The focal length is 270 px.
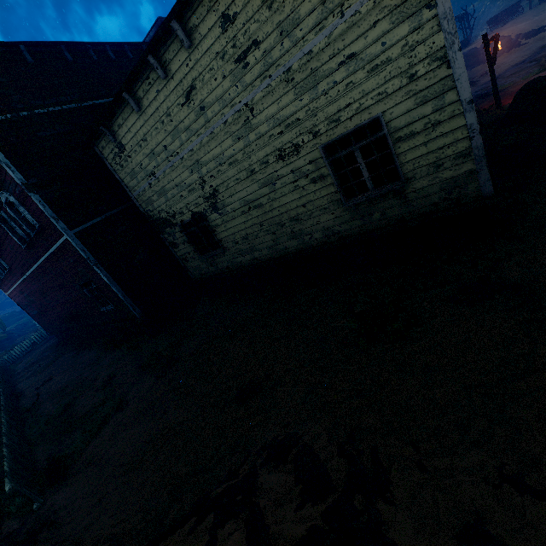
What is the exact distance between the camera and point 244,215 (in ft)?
27.3

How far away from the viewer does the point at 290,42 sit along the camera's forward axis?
5273 mm

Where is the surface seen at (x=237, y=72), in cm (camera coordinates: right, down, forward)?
(-78, -442, 604)

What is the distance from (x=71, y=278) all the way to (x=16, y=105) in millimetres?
6568

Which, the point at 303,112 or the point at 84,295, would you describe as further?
the point at 84,295

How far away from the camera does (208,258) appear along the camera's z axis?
33.8 feet

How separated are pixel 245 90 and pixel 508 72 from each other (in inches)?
988

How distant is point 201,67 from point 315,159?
336 cm

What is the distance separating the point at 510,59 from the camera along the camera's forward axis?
968 inches

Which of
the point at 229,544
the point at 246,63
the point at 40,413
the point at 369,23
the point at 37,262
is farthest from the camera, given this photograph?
the point at 37,262

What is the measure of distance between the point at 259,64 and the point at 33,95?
9.31 metres

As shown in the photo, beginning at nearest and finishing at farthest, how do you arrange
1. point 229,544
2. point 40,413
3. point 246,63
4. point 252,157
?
point 229,544 → point 246,63 → point 252,157 → point 40,413

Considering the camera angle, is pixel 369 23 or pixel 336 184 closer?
pixel 369 23

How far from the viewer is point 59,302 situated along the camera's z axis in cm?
1502

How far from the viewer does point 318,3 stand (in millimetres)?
4766

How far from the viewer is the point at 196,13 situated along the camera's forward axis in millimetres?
5719

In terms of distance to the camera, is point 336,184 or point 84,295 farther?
point 84,295

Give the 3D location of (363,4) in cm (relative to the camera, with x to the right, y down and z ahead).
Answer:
(149, -445, 453)

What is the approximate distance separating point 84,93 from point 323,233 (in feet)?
37.7

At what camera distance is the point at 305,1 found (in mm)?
4836

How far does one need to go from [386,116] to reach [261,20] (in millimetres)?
3037

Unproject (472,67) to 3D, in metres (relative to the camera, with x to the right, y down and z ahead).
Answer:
(21.89, -22.55, 30.00)

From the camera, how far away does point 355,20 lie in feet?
15.4
